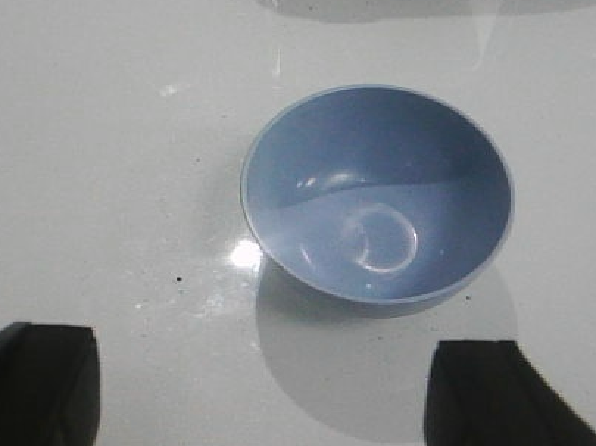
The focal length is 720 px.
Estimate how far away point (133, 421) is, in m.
0.353
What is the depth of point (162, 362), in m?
0.369
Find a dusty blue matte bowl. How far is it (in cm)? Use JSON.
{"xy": [375, 190], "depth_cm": 41.8}
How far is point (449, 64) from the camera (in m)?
0.479
